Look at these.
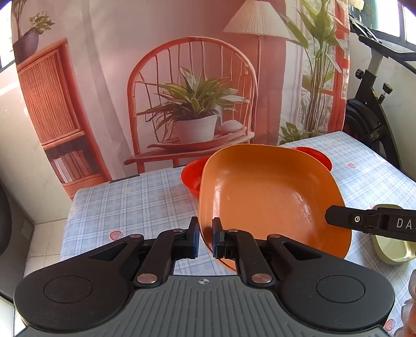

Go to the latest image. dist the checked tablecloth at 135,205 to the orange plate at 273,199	305mm.
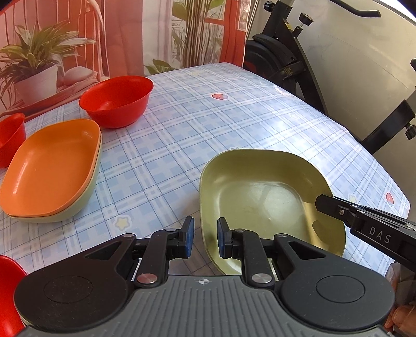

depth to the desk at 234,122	294mm.
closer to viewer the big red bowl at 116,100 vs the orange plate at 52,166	The orange plate.
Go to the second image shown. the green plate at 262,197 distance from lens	194mm.
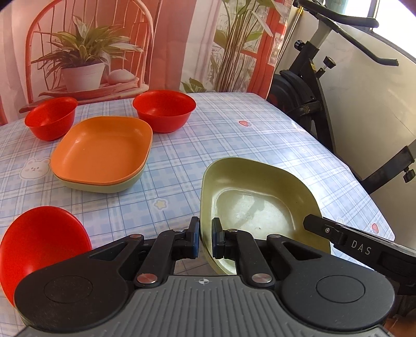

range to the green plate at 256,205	197mm.
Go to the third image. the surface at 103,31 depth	374mm.
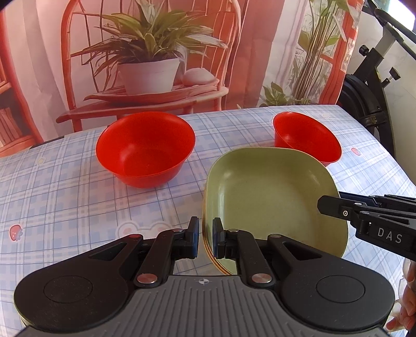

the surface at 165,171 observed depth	184mm.
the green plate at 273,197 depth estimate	198mm.
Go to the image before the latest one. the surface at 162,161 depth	295mm.
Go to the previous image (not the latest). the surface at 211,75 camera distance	644mm.
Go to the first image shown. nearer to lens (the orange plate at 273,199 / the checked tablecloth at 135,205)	The orange plate.
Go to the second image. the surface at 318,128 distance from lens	317mm.
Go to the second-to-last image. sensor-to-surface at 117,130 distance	289mm.
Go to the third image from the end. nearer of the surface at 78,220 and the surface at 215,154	The surface at 78,220.
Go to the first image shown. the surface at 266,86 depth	581mm.
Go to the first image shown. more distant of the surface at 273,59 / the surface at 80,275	The surface at 273,59.
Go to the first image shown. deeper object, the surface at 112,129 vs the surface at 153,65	The surface at 112,129.
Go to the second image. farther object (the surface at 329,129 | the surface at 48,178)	The surface at 329,129.
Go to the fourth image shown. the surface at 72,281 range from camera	49mm.
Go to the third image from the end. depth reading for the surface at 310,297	45mm.
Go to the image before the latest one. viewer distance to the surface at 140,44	457mm.
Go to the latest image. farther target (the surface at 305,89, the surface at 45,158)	The surface at 305,89.
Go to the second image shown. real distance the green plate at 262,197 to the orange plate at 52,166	255mm.
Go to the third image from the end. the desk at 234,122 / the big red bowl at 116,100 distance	202mm.
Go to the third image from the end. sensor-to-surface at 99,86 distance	266mm.
